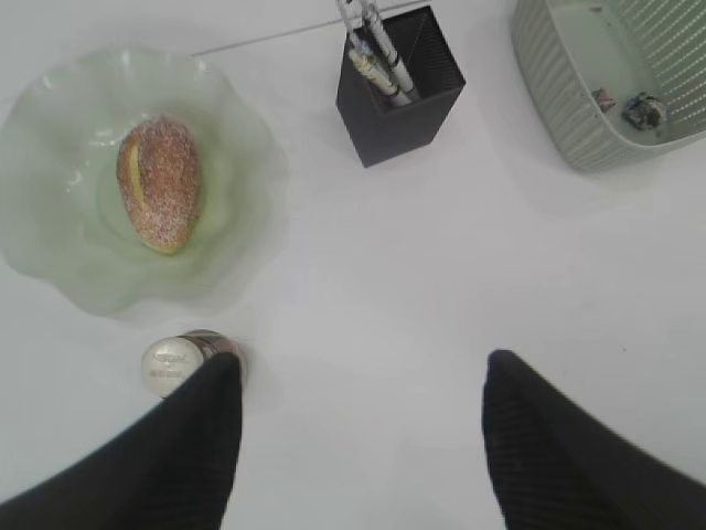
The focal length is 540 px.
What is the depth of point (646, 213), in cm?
53.0
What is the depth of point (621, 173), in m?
0.537
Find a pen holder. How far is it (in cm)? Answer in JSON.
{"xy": [386, 131], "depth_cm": 44.0}
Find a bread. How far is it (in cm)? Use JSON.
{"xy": [158, 157], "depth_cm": 42.3}
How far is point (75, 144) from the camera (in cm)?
47.1
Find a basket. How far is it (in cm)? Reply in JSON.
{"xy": [626, 49], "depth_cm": 56.7}
